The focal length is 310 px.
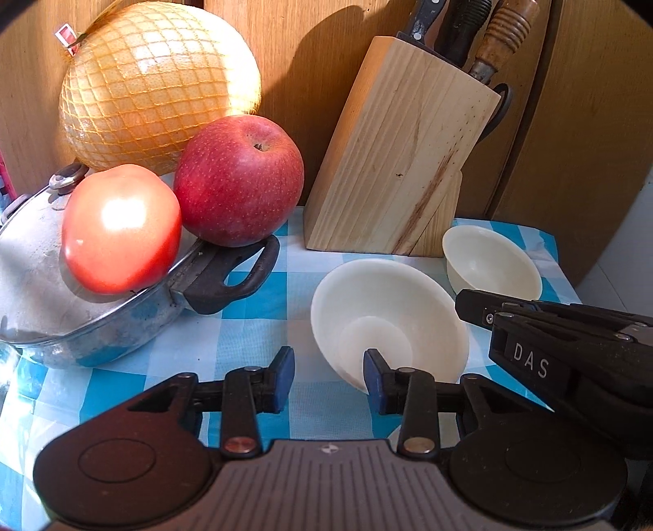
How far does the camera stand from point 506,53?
161mm

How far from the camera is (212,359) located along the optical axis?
212 mm

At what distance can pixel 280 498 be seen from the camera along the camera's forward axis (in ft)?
0.146

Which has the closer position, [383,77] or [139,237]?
[139,237]

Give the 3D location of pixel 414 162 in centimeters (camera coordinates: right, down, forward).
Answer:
(7.4, -10.5, 24.4)

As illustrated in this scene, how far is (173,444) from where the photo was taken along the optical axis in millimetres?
55

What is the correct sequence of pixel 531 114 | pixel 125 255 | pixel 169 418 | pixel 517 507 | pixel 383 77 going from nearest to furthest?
pixel 517 507 < pixel 169 418 < pixel 125 255 < pixel 383 77 < pixel 531 114

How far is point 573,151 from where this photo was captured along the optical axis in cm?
29.5

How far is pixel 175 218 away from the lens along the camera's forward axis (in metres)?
0.136

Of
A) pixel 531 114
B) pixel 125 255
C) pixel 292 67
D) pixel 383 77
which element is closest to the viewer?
pixel 125 255

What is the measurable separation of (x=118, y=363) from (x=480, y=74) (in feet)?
1.225

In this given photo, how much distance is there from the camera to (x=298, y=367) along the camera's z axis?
8.56 inches

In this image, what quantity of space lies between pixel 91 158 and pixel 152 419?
0.611ft

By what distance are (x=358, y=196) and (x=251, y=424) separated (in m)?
0.233

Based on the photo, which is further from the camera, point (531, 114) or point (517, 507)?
point (531, 114)

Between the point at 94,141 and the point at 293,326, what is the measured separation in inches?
7.99

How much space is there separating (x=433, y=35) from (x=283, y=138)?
0.189 metres

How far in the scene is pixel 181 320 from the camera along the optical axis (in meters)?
0.231

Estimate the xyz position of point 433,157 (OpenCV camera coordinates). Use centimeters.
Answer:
(9.2, -11.1, 24.1)

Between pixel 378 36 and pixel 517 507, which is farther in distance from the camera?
pixel 378 36

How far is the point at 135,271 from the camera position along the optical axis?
0.122 metres

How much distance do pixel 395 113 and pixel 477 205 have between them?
0.734 ft

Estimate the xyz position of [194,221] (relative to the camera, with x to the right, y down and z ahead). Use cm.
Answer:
(-7.6, -3.5, 15.7)
